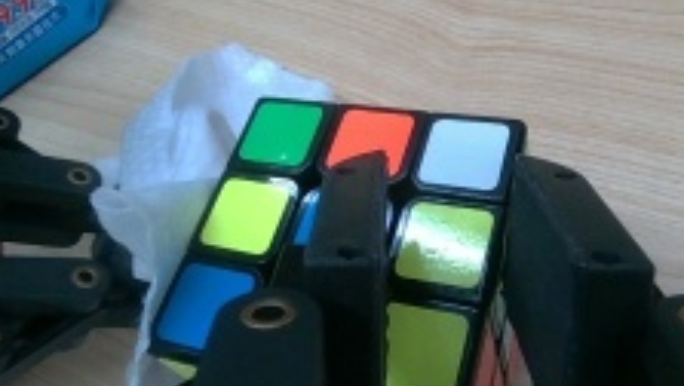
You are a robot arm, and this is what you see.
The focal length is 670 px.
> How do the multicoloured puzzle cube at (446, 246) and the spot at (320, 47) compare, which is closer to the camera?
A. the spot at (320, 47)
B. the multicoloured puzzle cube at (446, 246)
B. the multicoloured puzzle cube at (446, 246)
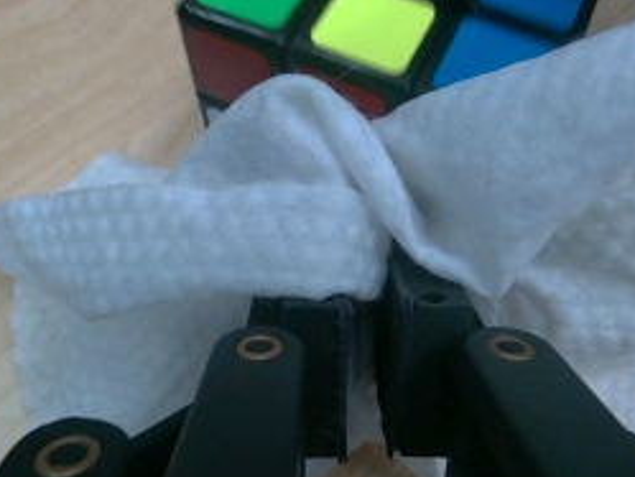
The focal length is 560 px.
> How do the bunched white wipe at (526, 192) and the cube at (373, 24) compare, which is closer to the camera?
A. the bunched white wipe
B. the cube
A. the bunched white wipe
